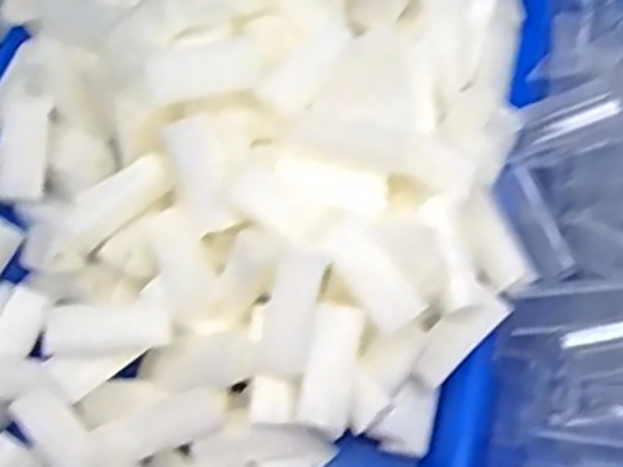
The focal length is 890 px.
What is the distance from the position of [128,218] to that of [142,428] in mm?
84

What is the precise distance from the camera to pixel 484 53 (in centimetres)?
41.6

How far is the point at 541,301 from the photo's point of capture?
372 millimetres

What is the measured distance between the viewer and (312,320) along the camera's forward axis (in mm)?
323

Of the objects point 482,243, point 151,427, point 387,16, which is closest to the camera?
point 151,427

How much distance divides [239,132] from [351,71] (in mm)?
54

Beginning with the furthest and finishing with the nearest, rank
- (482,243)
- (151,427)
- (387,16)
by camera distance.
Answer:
(387,16) > (482,243) > (151,427)

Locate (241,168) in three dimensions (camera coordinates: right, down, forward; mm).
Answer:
(-26, -25, 341)

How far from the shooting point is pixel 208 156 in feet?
1.133

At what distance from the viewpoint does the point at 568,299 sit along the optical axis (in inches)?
14.61

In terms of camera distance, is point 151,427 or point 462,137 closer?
point 151,427

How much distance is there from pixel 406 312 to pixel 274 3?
14.4 centimetres

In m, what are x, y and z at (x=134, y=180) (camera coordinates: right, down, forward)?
(-0.070, -0.021, 0.358)

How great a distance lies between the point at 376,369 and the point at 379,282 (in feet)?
0.132

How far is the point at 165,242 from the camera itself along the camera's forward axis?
0.350m

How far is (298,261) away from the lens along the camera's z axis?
0.317 meters

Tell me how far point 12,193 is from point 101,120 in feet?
0.172

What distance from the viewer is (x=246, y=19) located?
37.0 cm

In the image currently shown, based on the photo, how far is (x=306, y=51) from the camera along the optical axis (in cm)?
36.6

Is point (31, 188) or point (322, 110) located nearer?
point (322, 110)

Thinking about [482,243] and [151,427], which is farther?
[482,243]

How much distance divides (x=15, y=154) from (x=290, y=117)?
12.8 centimetres

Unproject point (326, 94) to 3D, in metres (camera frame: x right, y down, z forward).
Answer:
(0.007, -0.057, 0.365)
